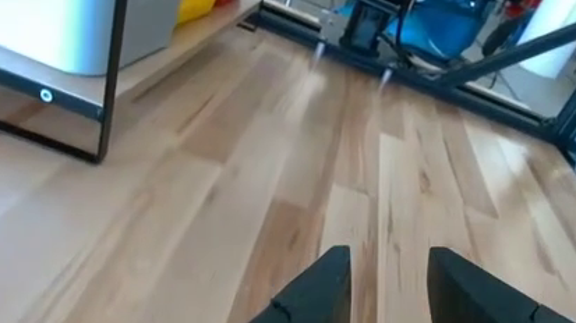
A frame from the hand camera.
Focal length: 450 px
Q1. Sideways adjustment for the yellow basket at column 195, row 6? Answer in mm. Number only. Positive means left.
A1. 168

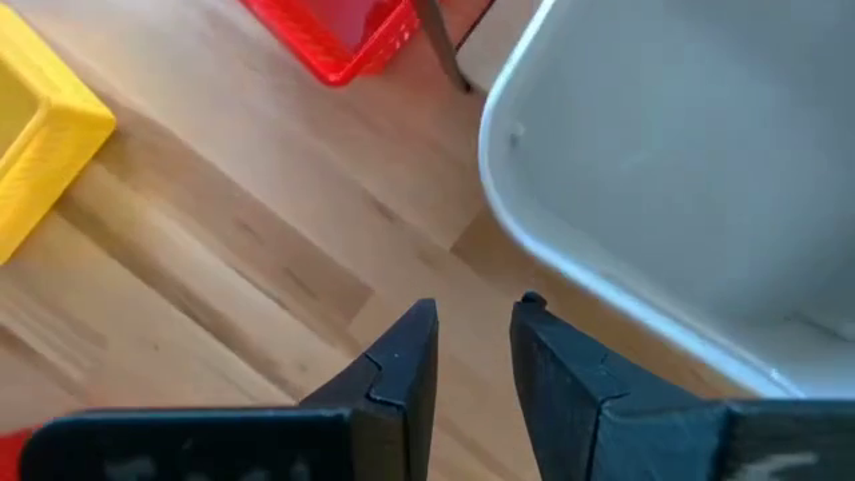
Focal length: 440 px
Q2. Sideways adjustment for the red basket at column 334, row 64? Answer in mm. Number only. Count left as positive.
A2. 53

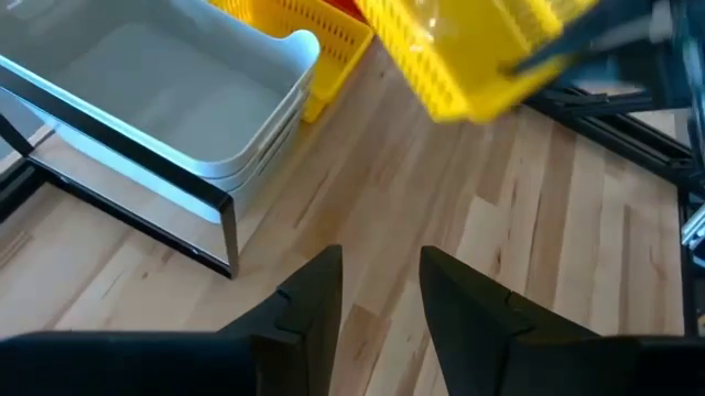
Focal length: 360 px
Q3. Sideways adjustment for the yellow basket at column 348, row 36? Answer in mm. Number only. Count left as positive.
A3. 19

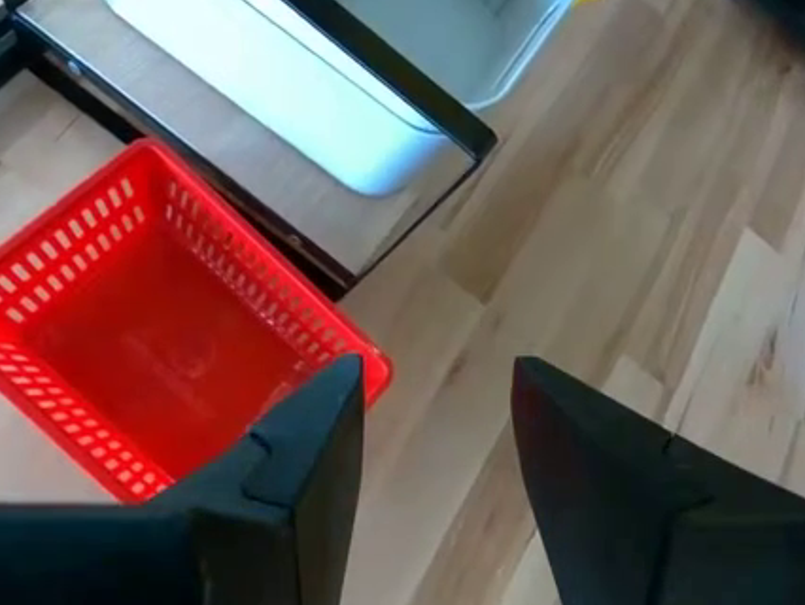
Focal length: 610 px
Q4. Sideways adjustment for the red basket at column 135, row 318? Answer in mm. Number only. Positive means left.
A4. 137

